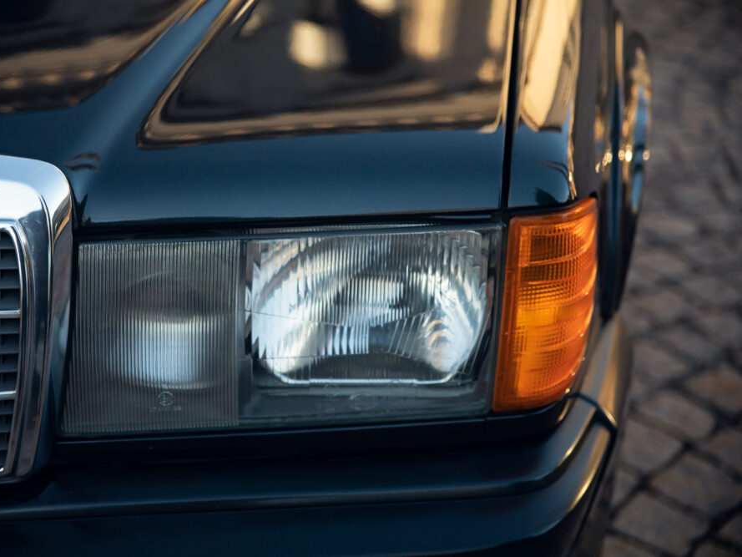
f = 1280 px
I want the one farther from the camera, the amber turn signal lens seen at (x=546, y=306) or the stone paving block seen at (x=678, y=414).
Answer: the stone paving block
Is the headlight housing seen at (x=282, y=329) less than 3000 millimeters out from the lens? (yes/no)
Answer: yes
What's the depth of pixel (x=297, y=270) in this frame? Answer in mm.
Answer: 1133 millimeters
What is the direct line distance between pixel (x=297, y=270) and pixel (x=500, y=243)? Answer in mm.
Answer: 179 millimeters
Roughly how far is the amber turn signal lens seen at (x=546, y=306) from the headlight housing seen at (x=282, y=329) in the actual scene? Answer in mm.
Answer: 238 millimeters
How far do you reckon pixel (x=57, y=25) is from the stone paving block seen at (x=678, y=414)? Answer in mm.
Answer: 1198 millimeters
Where along the depth axis is pixel (x=500, y=243), counting from the camera? Answer in mm.
Answer: 1122 millimeters
Looking at this photo, what's the depth of pixel (x=82, y=81)? Answer in mm.
Answer: 1150 millimeters
